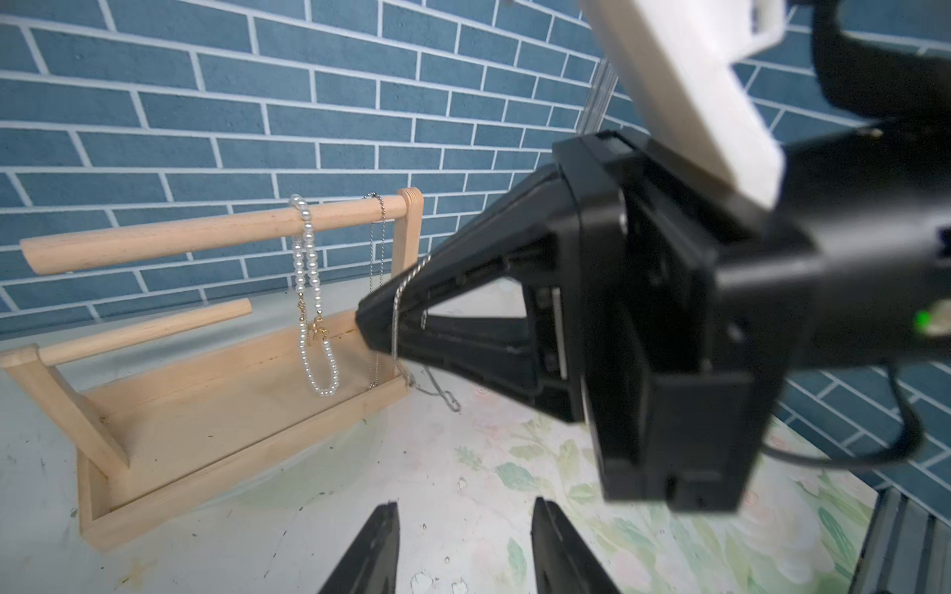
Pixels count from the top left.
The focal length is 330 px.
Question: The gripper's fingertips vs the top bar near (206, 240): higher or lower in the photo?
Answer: lower

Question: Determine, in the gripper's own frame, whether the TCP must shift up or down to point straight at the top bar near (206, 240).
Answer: up

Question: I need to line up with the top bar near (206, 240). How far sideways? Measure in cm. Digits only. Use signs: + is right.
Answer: -14.4

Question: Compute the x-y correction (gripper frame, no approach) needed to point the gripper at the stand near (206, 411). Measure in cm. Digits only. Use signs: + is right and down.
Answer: [-28.9, 16.6]

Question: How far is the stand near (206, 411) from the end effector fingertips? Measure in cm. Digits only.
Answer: 40.3

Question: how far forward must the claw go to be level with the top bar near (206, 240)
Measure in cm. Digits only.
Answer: 12.2

